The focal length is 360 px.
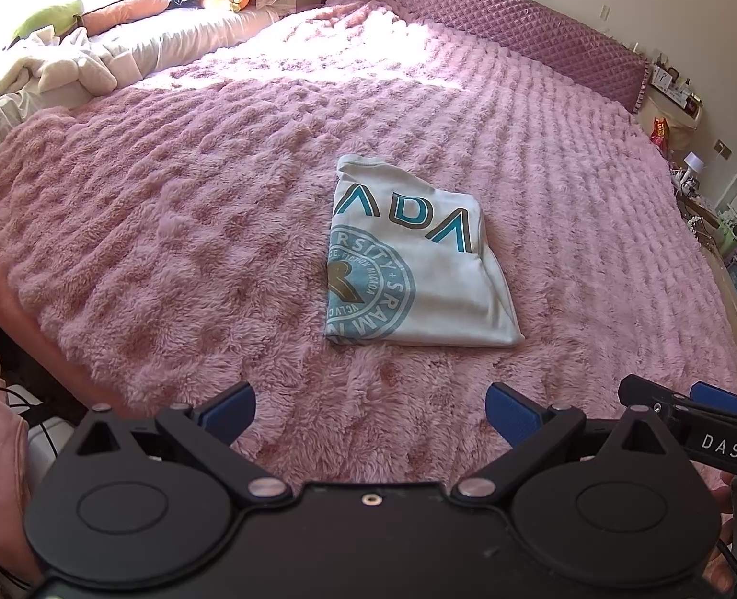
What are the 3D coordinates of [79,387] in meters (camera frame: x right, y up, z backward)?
(-0.328, -0.101, -0.299)

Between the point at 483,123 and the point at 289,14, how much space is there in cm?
117.6

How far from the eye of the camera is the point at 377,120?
77.1 cm

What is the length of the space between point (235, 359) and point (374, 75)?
1038 mm

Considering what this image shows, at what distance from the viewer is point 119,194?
1.525 feet

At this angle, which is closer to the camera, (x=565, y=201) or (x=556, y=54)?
(x=565, y=201)

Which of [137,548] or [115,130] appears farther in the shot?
[115,130]

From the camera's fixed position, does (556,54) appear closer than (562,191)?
No

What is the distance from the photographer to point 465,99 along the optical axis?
3.314 ft

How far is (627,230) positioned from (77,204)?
116.0 cm

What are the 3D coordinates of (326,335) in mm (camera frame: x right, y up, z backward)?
(-46, -39, -385)

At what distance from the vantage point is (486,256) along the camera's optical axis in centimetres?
48.6

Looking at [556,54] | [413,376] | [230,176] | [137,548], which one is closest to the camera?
[137,548]

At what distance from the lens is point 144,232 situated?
1.420ft

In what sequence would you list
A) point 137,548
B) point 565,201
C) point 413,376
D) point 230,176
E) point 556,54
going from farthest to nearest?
point 556,54 → point 565,201 → point 230,176 → point 413,376 → point 137,548

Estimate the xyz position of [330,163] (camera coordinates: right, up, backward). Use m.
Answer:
(-0.069, 0.245, -0.613)

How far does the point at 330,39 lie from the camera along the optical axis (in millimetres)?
1251

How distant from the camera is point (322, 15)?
1256 millimetres

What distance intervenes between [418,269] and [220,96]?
0.704 m

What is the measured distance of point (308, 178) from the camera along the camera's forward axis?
0.574 metres

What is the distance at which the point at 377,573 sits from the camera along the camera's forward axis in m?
0.041

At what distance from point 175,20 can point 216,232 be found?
127.1 centimetres

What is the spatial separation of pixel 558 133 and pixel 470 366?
1.083 m
